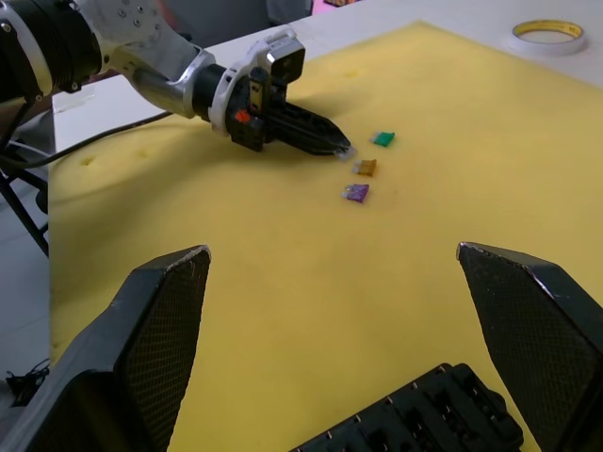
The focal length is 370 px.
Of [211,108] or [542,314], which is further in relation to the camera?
[211,108]

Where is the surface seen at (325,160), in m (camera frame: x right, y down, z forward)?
(0.022, -0.058, 0.334)

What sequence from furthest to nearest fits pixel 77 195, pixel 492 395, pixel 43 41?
pixel 77 195 → pixel 43 41 → pixel 492 395

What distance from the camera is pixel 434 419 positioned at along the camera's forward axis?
15.3cm

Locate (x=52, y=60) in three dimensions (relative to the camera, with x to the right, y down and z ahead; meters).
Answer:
(-0.178, -0.118, 0.264)

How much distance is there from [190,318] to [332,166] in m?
0.257

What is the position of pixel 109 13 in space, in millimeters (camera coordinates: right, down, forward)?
(-146, -162, 282)

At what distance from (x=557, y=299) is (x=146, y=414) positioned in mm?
75

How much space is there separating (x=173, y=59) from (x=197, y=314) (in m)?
0.299

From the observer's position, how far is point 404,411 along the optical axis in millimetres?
157

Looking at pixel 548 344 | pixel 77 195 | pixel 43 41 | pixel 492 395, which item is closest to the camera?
pixel 548 344

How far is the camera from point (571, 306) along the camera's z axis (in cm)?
6.4

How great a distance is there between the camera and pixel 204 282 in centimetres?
10.1

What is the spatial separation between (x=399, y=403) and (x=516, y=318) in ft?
0.332

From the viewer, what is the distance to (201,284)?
0.098 metres

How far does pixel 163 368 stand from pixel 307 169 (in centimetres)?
27.2

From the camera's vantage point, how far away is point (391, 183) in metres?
0.303

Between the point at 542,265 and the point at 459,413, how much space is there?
0.108 meters

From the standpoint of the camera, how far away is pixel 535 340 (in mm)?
71

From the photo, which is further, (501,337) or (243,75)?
(243,75)

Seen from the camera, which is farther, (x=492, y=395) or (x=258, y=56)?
(x=258, y=56)

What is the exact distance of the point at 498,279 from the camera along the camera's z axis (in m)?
0.084

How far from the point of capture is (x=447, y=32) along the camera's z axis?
505 mm
